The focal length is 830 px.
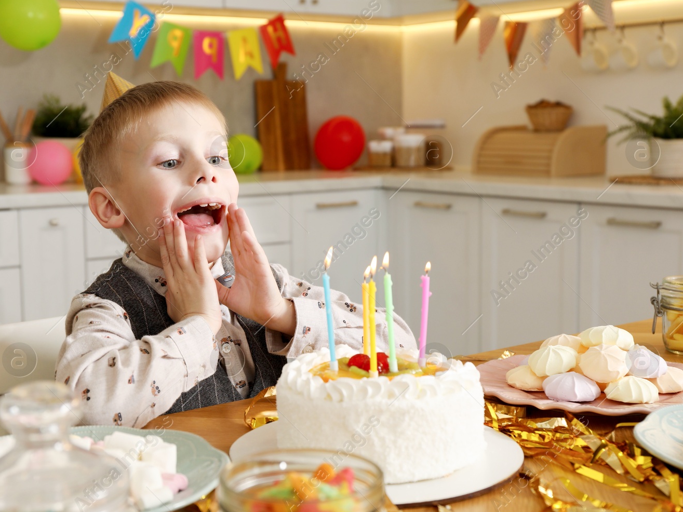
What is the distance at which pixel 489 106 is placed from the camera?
3491 millimetres

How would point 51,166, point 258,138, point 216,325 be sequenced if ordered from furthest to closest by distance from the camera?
point 258,138, point 51,166, point 216,325

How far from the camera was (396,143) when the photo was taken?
11.4 feet

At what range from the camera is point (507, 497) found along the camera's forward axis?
651 millimetres

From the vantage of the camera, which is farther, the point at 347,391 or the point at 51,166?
the point at 51,166

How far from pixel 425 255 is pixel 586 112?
83 centimetres

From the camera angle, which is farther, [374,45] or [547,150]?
[374,45]

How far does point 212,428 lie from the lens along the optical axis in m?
0.84

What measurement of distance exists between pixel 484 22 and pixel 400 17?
469 mm

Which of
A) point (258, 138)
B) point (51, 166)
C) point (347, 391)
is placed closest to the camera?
point (347, 391)

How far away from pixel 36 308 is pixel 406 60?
215 cm

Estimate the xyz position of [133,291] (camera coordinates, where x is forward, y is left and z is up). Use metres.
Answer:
(1.14, 0.29, -0.05)

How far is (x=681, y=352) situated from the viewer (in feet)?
3.56

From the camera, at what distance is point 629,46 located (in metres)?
2.97

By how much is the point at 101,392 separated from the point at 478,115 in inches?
114

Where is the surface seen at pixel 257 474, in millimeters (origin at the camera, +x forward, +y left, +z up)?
(481, 49, -127)

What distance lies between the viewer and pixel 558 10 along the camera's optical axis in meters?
3.13

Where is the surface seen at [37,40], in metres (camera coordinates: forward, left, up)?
(2.72, 1.01, 0.72)

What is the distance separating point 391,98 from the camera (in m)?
3.91

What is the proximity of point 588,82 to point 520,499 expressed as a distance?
2.75 m

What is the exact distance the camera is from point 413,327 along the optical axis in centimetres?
331

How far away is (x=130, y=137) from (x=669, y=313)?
0.76 m
